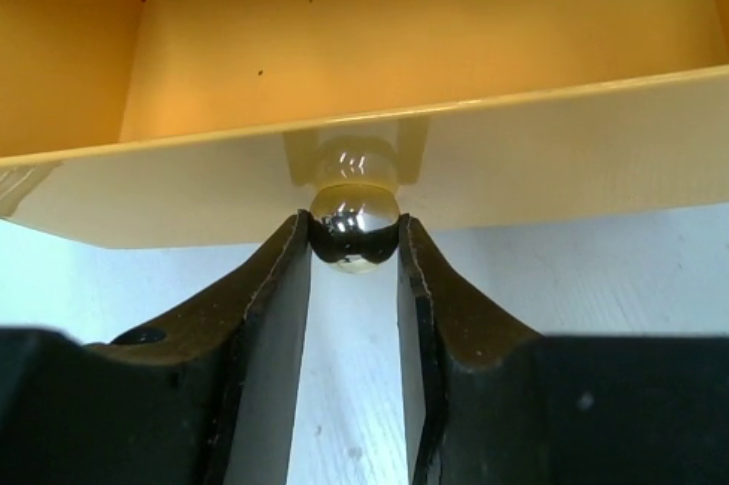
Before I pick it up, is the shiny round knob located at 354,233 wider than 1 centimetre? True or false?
True.
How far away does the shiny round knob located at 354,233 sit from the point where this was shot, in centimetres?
About 13.5 centimetres.
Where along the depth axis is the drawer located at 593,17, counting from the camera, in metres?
Roughly 0.189 metres from the viewpoint.
